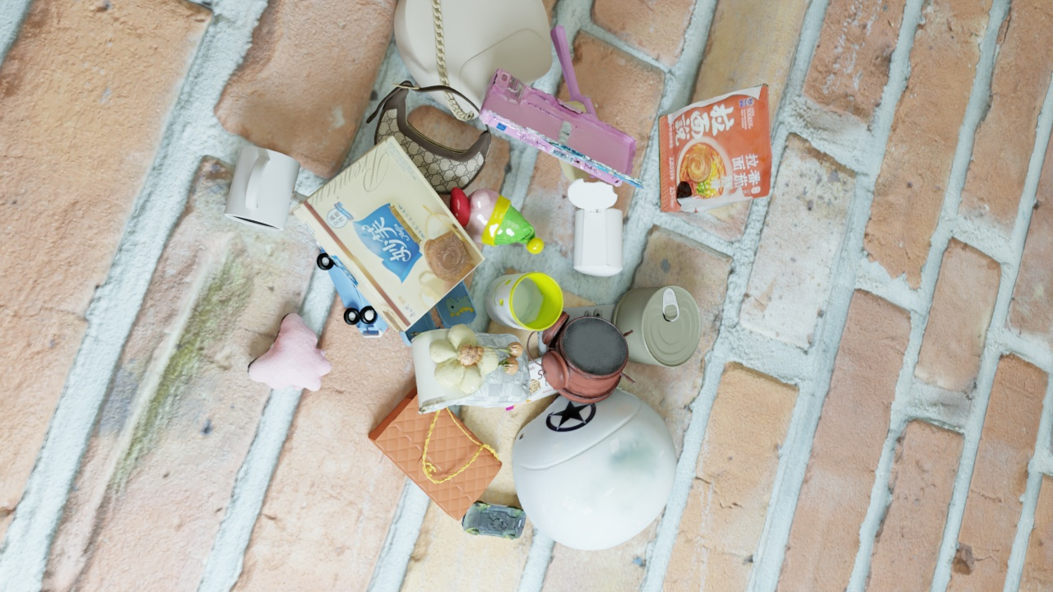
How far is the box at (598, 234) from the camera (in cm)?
113.0
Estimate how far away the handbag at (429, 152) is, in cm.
103.4
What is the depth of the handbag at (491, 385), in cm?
103.8
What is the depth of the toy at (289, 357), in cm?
99.6
